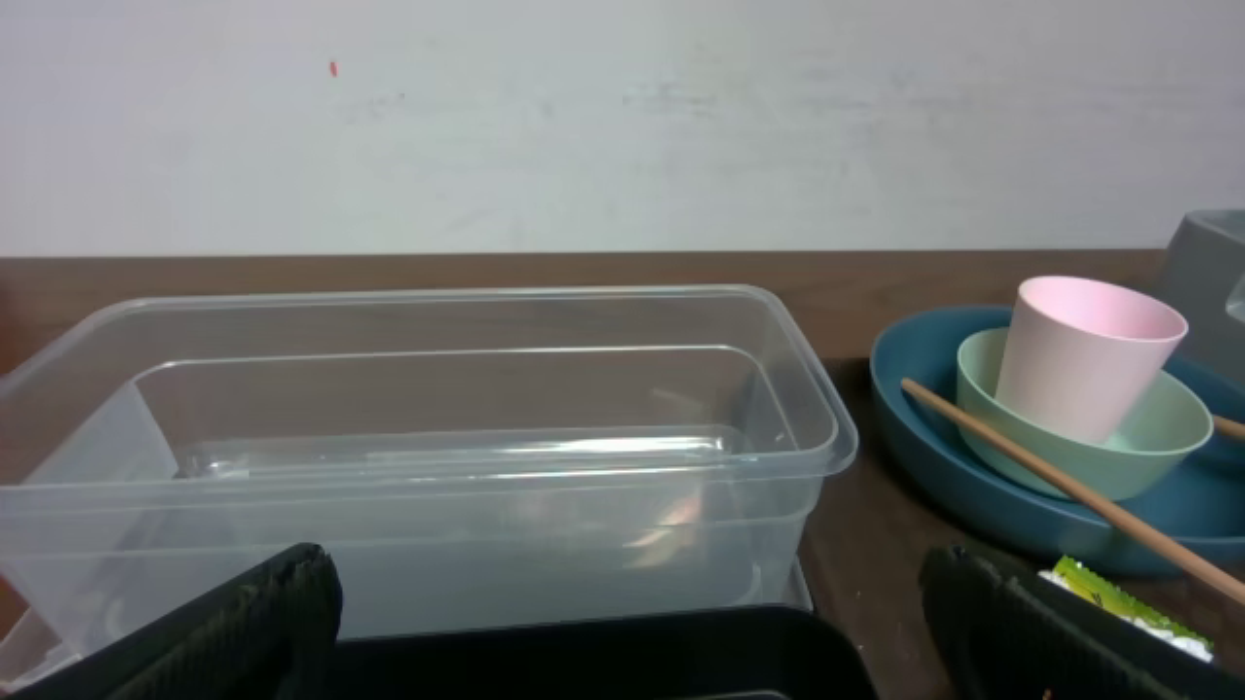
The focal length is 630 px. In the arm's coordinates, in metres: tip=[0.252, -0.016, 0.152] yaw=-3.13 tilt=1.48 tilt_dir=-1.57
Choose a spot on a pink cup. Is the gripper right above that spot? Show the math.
Pink cup: pixel (1094, 350)
Spot straight below the gripper: below the picture
Error right in the picture ≈ 0.232 m
Error up in the picture ≈ 0.197 m
Picture right, in the arm's axes = (cos(yaw), sin(yaw)) = (cos(-3.13), sin(-3.13)) = (-1.000, -0.012)
Picture up, in the arm's axes = (-sin(yaw), cos(yaw)) = (0.012, -1.000)
Move = error right * picture right + error up * picture up = 0.232 * (-1.000, -0.012) + 0.197 * (0.012, -1.000) = (-0.230, -0.200) m
New position = tip + move = (0.252, -0.016) + (-0.230, -0.200) = (0.022, -0.216) m
Distance to move = sqrt((-0.230)^2 + (-0.200)^2) = 0.305 m
Lined up (within 0.02 m)? 0.305 >= 0.02, so no
